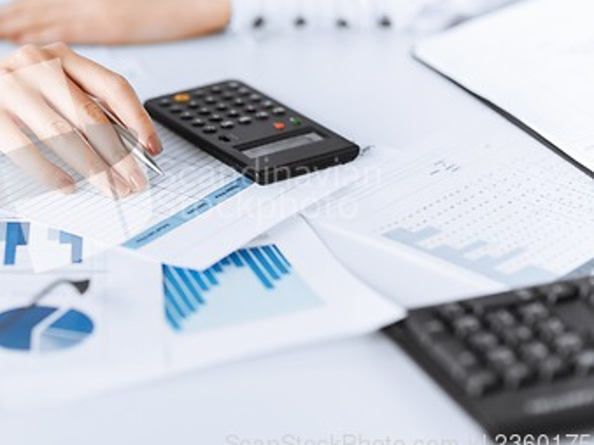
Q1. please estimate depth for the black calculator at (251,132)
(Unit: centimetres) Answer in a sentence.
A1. The black calculator at (251,132) sits about 86.2 cm away.

